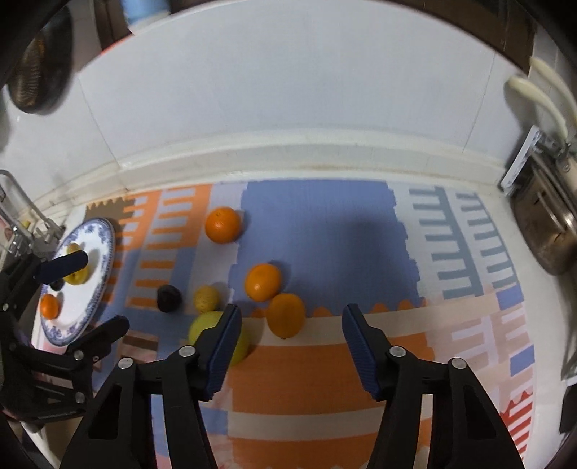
1. For a 0.68 in opening, is the larger orange at (285, 313) narrow enough? (Y/N)
N
